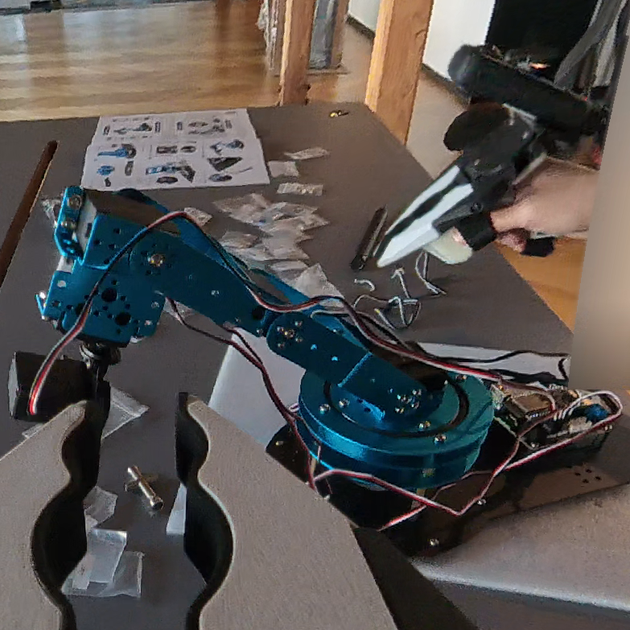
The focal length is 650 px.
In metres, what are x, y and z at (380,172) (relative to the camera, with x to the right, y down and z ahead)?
(0.079, -0.196, 1.096)

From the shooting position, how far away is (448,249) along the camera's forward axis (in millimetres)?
678

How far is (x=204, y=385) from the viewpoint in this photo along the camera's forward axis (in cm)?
57.8

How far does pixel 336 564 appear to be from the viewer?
0.087m

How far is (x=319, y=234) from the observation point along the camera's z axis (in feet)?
2.910

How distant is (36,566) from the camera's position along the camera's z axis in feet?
0.254

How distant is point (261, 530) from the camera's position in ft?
0.300

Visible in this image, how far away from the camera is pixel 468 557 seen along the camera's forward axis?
43.3 cm

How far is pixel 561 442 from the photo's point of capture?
52.0cm

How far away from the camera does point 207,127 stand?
4.212ft

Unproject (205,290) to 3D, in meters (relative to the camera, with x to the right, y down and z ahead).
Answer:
(-0.054, -0.011, 0.318)
